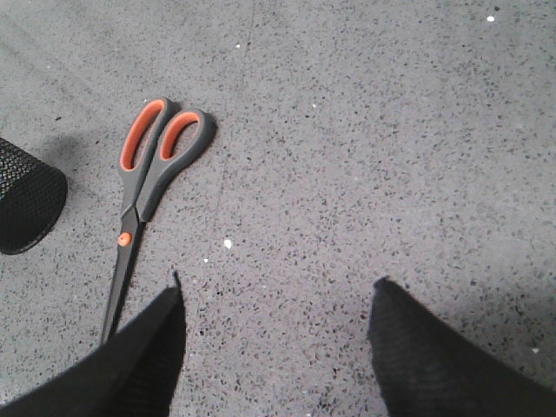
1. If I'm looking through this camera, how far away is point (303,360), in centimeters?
22.2 cm
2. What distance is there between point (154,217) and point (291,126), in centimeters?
11.9 cm
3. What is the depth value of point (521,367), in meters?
0.184 m
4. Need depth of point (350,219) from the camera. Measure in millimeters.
246 mm
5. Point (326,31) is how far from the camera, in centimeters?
32.4 cm
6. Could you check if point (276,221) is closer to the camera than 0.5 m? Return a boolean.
true
